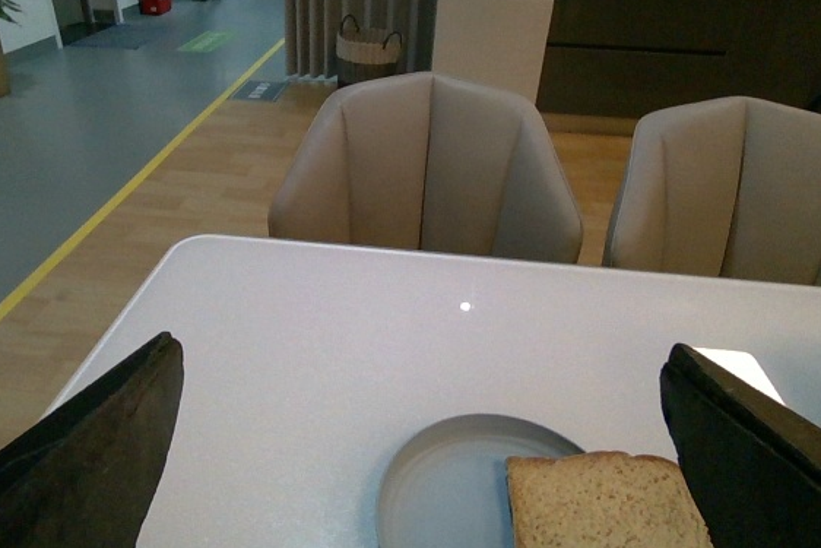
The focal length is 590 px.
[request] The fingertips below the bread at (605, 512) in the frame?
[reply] No.
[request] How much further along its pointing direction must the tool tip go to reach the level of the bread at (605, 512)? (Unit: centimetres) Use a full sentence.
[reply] Along where the gripper points, the separation between its tips and the bread at (605, 512) is 19.2 cm.
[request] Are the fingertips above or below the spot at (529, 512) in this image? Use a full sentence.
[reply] In the image, the fingertips are above the spot at (529, 512).
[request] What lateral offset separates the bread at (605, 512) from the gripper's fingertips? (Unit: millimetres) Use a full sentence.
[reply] The arm's lateral step to align the jaws with the bread at (605, 512) is 170 mm to the right.
